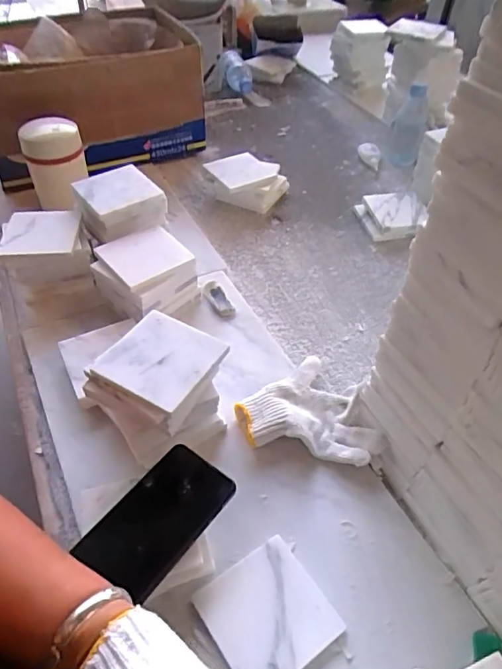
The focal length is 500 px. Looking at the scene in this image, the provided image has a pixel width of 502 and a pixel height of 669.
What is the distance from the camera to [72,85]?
868 mm

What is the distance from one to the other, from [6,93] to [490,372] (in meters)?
0.853

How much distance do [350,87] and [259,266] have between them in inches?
30.58

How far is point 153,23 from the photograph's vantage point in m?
0.993

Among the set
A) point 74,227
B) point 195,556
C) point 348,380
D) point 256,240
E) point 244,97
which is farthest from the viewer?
point 244,97

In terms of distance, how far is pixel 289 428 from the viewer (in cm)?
54.9

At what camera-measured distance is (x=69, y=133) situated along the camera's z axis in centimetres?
77.7

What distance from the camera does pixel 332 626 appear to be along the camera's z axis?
17.55 inches

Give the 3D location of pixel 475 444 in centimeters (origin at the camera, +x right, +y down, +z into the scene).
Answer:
(18.5, 9.0, 41.2)

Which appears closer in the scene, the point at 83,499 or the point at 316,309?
the point at 83,499

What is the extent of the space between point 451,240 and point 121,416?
351 millimetres

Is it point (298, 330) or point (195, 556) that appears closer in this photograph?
point (195, 556)

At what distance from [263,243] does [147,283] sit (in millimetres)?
283

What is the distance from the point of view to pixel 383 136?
1097 millimetres

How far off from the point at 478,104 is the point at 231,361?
1.389ft

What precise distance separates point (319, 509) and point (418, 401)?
157mm

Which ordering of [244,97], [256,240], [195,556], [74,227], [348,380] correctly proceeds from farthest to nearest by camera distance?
[244,97] → [256,240] → [74,227] → [348,380] → [195,556]

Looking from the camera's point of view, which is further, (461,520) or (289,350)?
(289,350)

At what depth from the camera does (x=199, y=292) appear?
0.720m

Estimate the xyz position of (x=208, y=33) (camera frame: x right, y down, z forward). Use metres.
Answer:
(-0.101, -0.711, 1.180)

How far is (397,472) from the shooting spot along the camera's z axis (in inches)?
21.01

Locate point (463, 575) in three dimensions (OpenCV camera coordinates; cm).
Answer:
(20.2, 22.9, 47.4)

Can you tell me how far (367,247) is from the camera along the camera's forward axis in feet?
2.782
